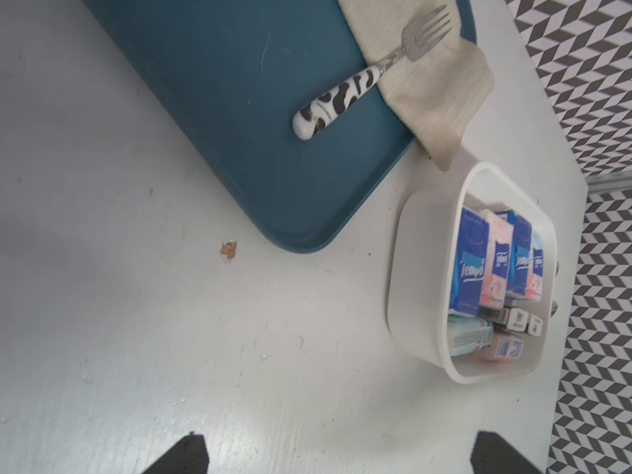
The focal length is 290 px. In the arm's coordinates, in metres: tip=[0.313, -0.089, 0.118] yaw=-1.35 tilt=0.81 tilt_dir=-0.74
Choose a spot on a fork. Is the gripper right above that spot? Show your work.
Fork: at (314, 117)
Where the gripper would land: (211, 358)
Gap right in the image ≈ 0.059 m
Gap up in the image ≈ 0.139 m
Image right, in the arm's axes = (cos(yaw), sin(yaw)) = (cos(-1.35), sin(-1.35)) = (0.219, -0.976)
Image up, in the arm's axes = (-sin(yaw), cos(yaw)) = (0.976, 0.219)
Move = gap right × image right + gap up × image up = 0.059 × (0.219, -0.976) + 0.139 × (0.976, 0.219) = (0.149, -0.027) m
Goal = tip + move = (0.313, -0.089) + (0.149, -0.027) = (0.462, -0.116) m
Distance to move = √(0.149² + (-0.027)²) = 0.151 m
Lined up (within 0.02 m)? 0.151 ≥ 0.02, so no
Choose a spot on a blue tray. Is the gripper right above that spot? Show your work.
Blue tray: at (234, 63)
Where the gripper would land: (211, 358)
Gap right in the image ≈ 0.011 m
Gap up in the image ≈ 0.158 m
Image right, in the arm's axes = (cos(yaw), sin(yaw)) = (cos(-1.35), sin(-1.35)) = (0.219, -0.976)
Image up, in the arm's axes = (-sin(yaw), cos(yaw)) = (0.976, 0.219)
Move = gap right × image right + gap up × image up = 0.011 × (0.219, -0.976) + 0.158 × (0.976, 0.219) = (0.157, 0.024) m
Goal = tip + move = (0.313, -0.089) + (0.157, 0.024) = (0.470, -0.065) m
Distance to move = √(0.157² + 0.024²) = 0.159 m
Lined up (within 0.02 m)? 0.159 ≥ 0.02, so no
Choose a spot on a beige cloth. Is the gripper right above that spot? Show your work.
Beige cloth: at (435, 90)
Where the gripper would land: (211, 358)
Gap right in the image ≈ 0.184 m
Gap up in the image ≈ 0.192 m
Image right, in the arm's axes = (cos(yaw), sin(yaw)) = (cos(-1.35), sin(-1.35)) = (0.219, -0.976)
Image up, in the arm's axes = (-sin(yaw), cos(yaw)) = (0.976, 0.219)
Move = gap right × image right + gap up × image up = 0.184 × (0.219, -0.976) + 0.192 × (0.976, 0.219) = (0.228, -0.138) m
Goal = tip + move = (0.313, -0.089) + (0.228, -0.138) = (0.541, -0.227) m
Distance to move = √(0.228² + (-0.138)²) = 0.267 m
Lined up (within 0.02 m)? 0.267 ≥ 0.02, so no
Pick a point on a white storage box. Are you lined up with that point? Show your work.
White storage box: at (481, 189)
Where the gripper would land: (211, 358)
Gap right in the image ≈ 0.221 m
Gap up in the image ≈ 0.113 m
Image right, in the arm's axes = (cos(yaw), sin(yaw)) = (cos(-1.35), sin(-1.35)) = (0.219, -0.976)
Image up, in the arm's axes = (-sin(yaw), cos(yaw)) = (0.976, 0.219)
Move = gap right × image right + gap up × image up = 0.221 × (0.219, -0.976) + 0.113 × (0.976, 0.219) = (0.159, -0.191) m
Goal = tip + move = (0.313, -0.089) + (0.159, -0.191) = (0.472, -0.280) m
Distance to move = √(0.159² + (-0.191)²) = 0.249 m
Lined up (within 0.02 m)? 0.249 ≥ 0.02, so no
